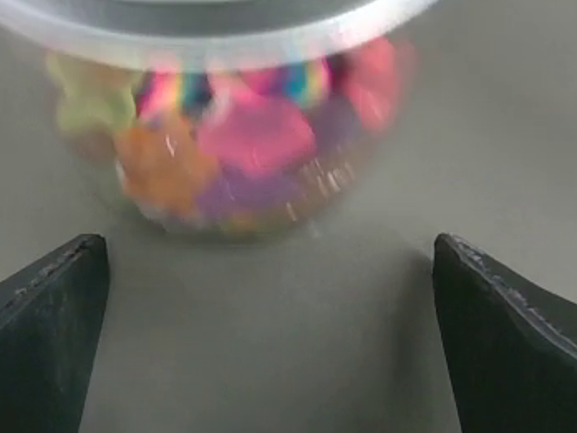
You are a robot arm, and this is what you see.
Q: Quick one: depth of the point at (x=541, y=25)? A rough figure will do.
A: About 17 cm
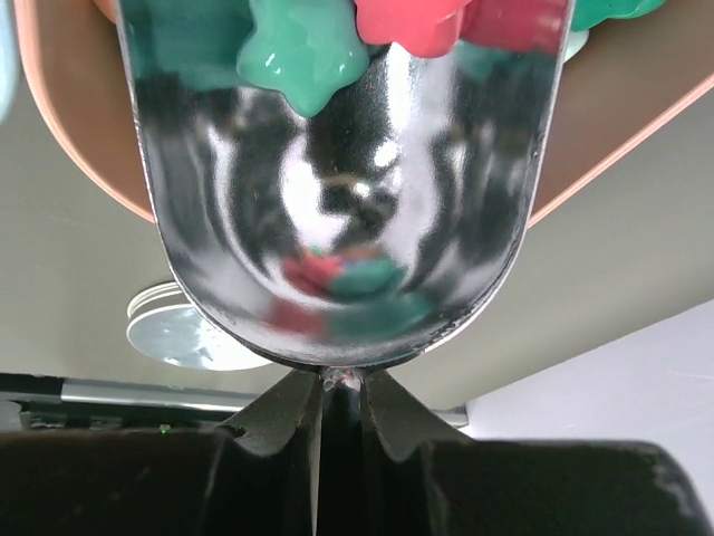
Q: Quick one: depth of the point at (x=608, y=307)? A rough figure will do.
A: About 26 cm
